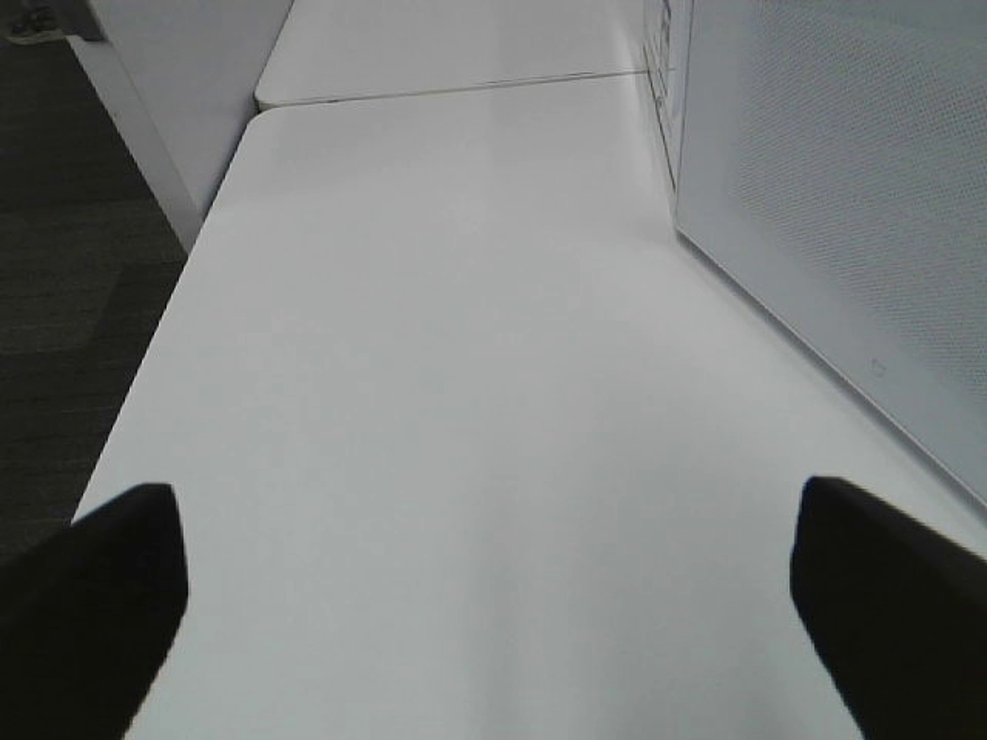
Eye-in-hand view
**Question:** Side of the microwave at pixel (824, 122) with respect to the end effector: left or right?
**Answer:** right

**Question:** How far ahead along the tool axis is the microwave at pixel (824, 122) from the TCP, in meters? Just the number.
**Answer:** 0.269

